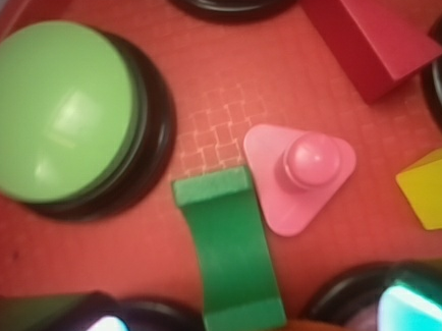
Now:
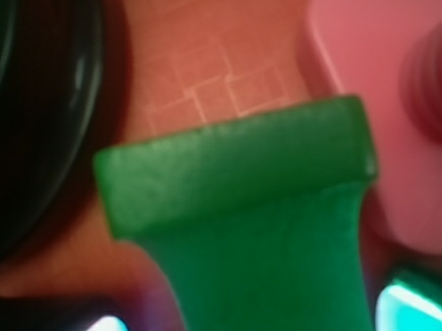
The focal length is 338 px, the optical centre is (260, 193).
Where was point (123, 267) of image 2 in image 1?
[162, 220]
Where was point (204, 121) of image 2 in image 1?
[204, 164]
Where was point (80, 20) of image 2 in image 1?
[161, 119]
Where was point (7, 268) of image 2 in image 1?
[108, 215]
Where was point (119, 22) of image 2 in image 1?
[173, 115]
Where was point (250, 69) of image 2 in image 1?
[226, 143]
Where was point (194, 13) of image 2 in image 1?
[205, 116]
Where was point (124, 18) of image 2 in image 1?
[175, 114]
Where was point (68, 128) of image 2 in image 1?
[152, 161]
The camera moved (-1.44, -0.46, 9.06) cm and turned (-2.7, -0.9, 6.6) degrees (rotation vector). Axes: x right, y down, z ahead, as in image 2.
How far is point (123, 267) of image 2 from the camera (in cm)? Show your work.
Same point in image 1: (162, 220)
Lens distortion: small
With the camera's turn undone = (162, 220) rotated by (2.7, 0.9, -6.6) degrees = (171, 215)
Shift in y = 215 - 267 = -52 px
Pixels from centre = 215 - 193 = 22 px
Depth = (focal length * move down - pixels from centre * move ahead) / shift = (338 * (-0.46) - 22 * 9.06) / (-52) = (-155.48 - 199.32) / (-52) = -354.8 / (-52) = 6.8 cm
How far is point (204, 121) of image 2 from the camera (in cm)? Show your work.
Same point in image 1: (204, 164)
Lens distortion: small
With the camera's turn undone = (204, 164) rotated by (2.7, 0.9, -6.6) degrees = (205, 154)
Shift in y = 154 - 121 = 33 px
Pixels from centre = 154 - 193 = -39 px
Depth = (focal length * move down - pixels from centre * move ahead) / shift = (338 * (-0.46) - (-39) * 9.06) / 33 = (-155.48 - (-353.34)) / 33 = 197.86 / 33 = 6.0 cm
